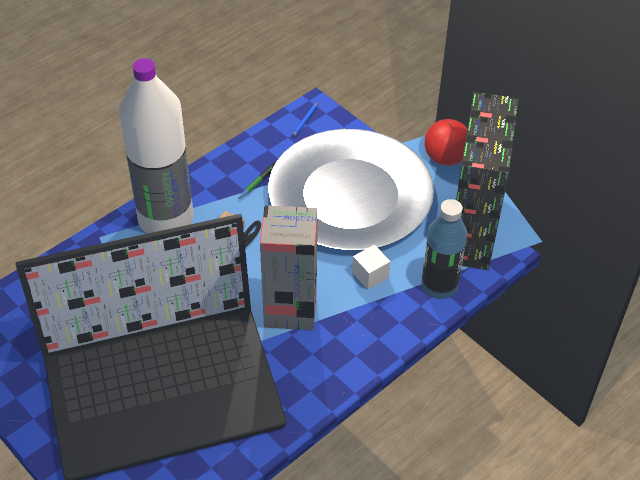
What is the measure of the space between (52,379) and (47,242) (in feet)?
4.678

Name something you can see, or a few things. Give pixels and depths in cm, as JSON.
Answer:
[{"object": "laptop", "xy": [150, 346], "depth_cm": 155.5}, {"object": "bottle", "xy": [444, 252], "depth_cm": 154.9}]

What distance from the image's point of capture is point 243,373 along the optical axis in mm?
1528

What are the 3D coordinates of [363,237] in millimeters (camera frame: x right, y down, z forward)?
(67, -4, 1691)

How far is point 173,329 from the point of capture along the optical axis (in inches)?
62.00

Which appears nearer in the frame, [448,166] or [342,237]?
[342,237]

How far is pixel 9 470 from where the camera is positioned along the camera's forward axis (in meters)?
2.456

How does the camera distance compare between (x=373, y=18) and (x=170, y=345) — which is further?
(x=373, y=18)

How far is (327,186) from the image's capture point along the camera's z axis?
177.1cm

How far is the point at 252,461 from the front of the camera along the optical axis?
1453 millimetres

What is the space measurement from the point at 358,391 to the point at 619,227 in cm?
78.7

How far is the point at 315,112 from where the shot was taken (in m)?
1.889

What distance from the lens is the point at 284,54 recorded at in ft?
11.115

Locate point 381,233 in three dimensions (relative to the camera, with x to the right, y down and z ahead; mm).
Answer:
(95, -10, 1697)

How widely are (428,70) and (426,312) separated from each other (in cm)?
185.0

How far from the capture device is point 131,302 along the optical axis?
1518mm

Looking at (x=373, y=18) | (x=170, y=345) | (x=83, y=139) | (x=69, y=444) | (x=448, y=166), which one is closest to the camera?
(x=69, y=444)

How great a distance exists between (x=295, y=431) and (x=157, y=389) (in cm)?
20.0
